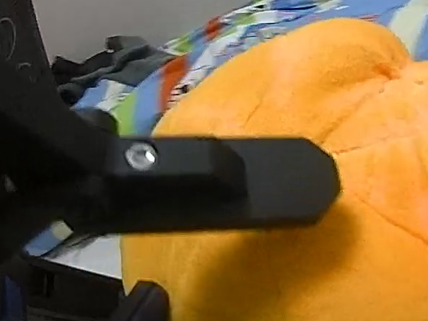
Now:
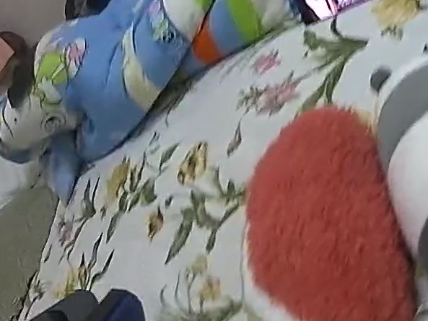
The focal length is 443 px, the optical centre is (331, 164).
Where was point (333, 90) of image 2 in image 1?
hidden
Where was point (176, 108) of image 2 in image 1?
[85, 248]
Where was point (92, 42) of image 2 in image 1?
hidden
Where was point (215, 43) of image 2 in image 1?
hidden
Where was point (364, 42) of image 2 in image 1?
hidden
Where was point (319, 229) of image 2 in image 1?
out of view
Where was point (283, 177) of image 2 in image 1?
out of view
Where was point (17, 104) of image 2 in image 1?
out of view
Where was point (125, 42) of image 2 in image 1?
hidden
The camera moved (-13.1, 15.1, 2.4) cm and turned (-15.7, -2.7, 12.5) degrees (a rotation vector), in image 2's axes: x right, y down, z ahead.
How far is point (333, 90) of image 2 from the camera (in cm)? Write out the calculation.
Match in image 1: hidden, so can't triangulate
Estimated depth: about 52.5 cm
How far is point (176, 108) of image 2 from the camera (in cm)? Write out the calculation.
Match in image 1: (85, 248)
Lens distortion: too large to triangulate
Estimated depth: about 79.5 cm
